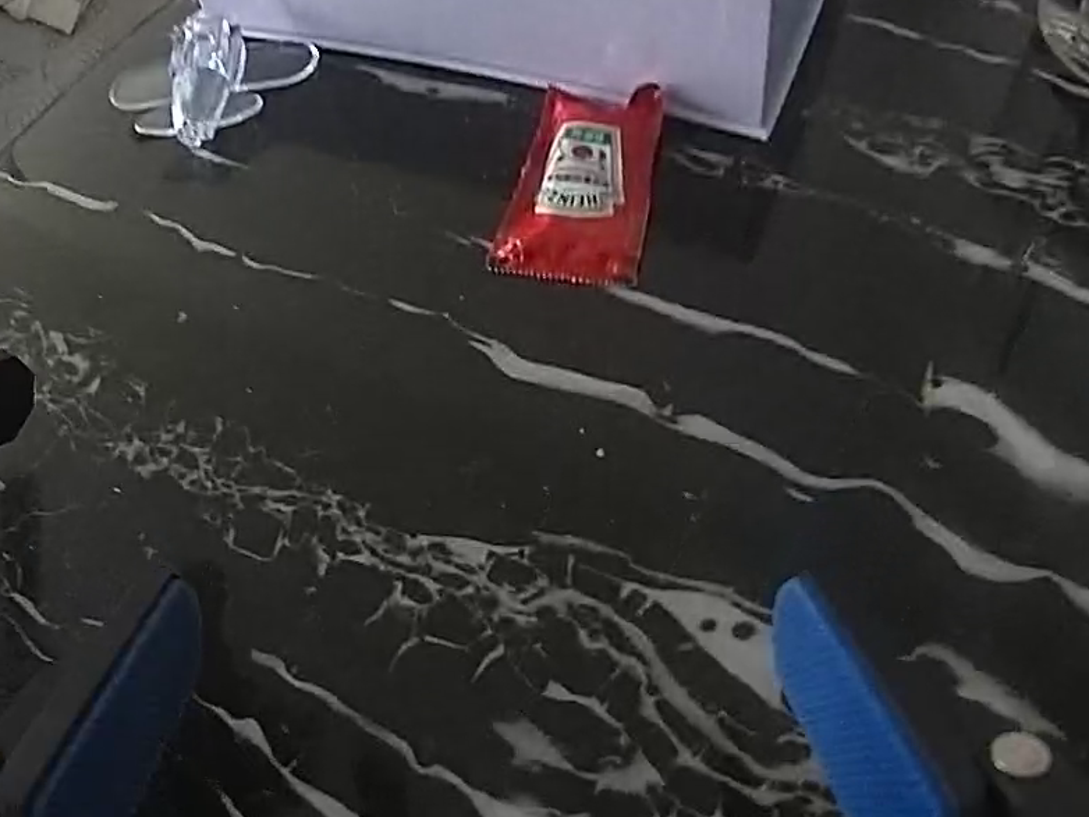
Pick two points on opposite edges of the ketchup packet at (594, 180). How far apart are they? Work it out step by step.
Physical span: about 3.5 cm
Opposite edges: (523, 170), (649, 189)
Span in the image = sqrt((649 - 523)^2 + (189 - 170)^2) = 127 px
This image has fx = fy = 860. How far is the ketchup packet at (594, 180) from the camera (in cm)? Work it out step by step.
Distance = focal length * physical span / span in the image = 860 * 3.5 / 127 = 23.7 cm
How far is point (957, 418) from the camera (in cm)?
17.6
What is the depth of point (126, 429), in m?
0.21
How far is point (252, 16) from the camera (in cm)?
30.1
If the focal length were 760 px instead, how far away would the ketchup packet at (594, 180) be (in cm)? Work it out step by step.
Distance = focal length * physical span / span in the image = 760 * 3.5 / 127 = 20.9 cm
